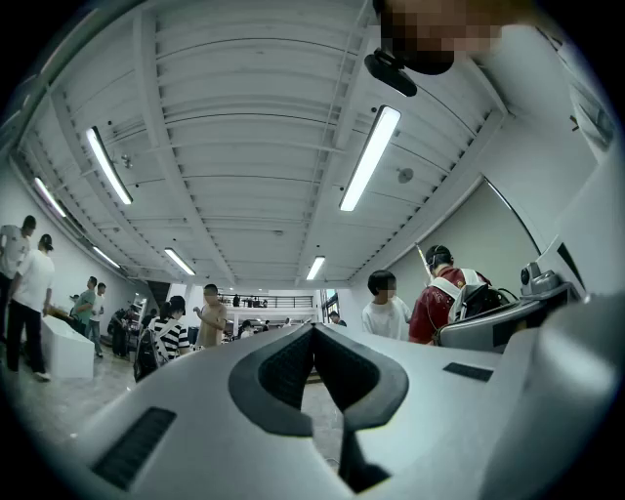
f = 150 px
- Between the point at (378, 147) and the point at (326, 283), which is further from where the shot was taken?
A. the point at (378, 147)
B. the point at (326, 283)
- B. the point at (326, 283)
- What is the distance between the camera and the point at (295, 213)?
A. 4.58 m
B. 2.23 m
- B. 2.23 m
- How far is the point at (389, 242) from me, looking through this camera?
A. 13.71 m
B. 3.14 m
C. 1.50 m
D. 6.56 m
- B. 3.14 m
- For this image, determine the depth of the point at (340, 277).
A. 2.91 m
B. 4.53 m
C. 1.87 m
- B. 4.53 m
